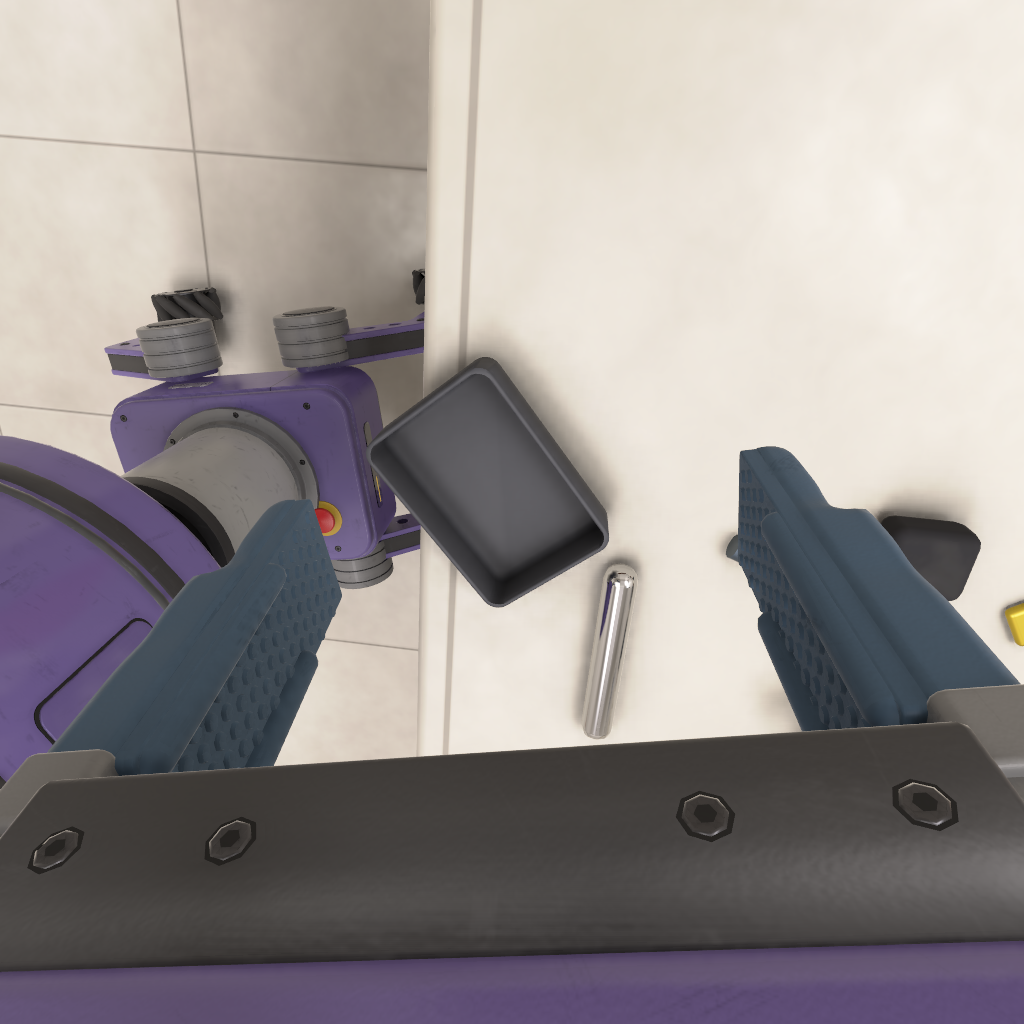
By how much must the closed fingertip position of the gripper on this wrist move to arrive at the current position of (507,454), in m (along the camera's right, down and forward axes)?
(-0.006, -0.039, 0.253)

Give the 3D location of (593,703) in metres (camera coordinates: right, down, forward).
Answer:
(0.056, 0.132, 0.457)

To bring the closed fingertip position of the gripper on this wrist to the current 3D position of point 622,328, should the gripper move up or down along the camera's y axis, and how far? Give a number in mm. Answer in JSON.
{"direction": "up", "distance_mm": 106}

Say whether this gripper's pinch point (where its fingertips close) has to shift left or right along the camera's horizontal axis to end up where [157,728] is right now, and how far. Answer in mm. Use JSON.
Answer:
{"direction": "left", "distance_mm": 52}

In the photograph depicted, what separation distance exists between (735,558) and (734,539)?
0.013 metres

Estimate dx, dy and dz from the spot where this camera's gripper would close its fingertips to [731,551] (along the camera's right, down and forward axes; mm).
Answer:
(133, 21, 258)

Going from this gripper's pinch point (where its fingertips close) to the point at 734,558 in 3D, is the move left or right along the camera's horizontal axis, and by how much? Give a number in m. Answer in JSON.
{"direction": "right", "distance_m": 0.134}

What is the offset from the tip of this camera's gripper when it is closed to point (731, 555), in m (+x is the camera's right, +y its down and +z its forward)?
(0.132, 0.023, 0.255)

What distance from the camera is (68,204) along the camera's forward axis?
1.088 m

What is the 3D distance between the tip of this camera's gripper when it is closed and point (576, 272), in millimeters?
250

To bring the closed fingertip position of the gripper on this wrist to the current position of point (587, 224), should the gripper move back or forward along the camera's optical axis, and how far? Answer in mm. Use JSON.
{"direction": "forward", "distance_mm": 198}

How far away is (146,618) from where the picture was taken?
40.6 centimetres

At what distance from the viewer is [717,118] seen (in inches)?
12.86

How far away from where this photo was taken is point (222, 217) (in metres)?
1.074

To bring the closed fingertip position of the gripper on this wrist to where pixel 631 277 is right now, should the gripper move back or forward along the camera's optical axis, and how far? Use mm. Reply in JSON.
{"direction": "forward", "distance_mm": 207}

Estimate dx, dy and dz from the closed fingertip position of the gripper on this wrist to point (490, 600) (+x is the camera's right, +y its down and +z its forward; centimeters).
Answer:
(-1.7, 5.2, 26.2)

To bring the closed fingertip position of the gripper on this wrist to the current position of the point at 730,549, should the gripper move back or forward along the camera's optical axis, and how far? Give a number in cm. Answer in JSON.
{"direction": "forward", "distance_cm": 26.0}

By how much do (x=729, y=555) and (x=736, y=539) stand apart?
0.011 meters

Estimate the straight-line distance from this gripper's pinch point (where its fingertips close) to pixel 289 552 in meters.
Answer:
0.052
